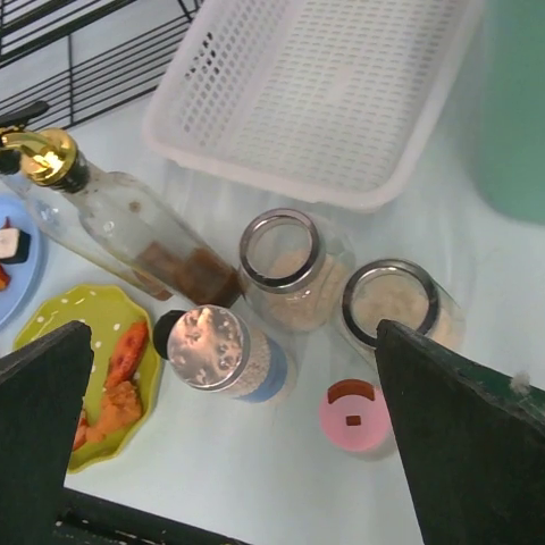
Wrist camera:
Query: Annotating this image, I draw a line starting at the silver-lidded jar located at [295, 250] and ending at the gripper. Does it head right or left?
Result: Left
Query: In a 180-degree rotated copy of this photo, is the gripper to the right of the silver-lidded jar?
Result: Yes
